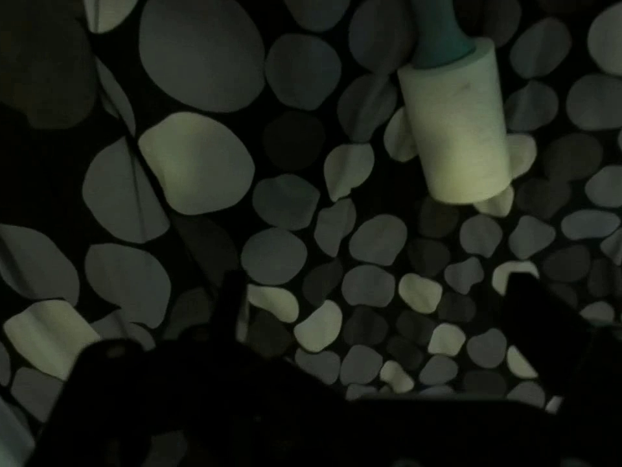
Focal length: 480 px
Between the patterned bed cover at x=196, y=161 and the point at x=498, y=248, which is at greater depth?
The point at x=498, y=248.
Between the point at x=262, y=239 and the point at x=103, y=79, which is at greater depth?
The point at x=262, y=239.
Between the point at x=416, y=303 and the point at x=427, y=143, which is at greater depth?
The point at x=416, y=303.
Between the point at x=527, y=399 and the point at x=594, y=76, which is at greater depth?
The point at x=527, y=399.
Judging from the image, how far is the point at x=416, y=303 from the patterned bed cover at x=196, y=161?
Approx. 24.0 cm.
